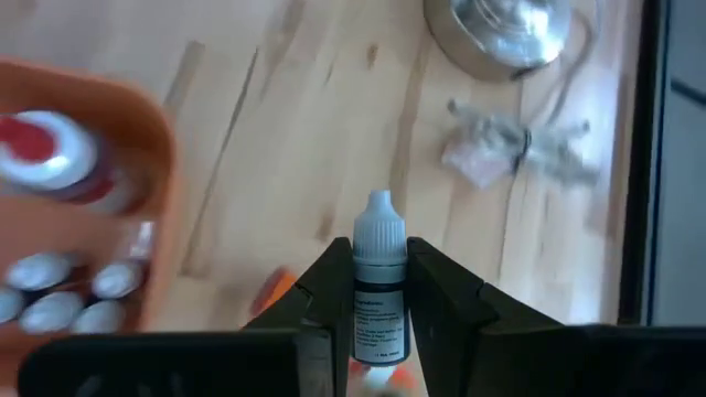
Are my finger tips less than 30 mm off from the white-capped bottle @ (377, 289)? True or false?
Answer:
True
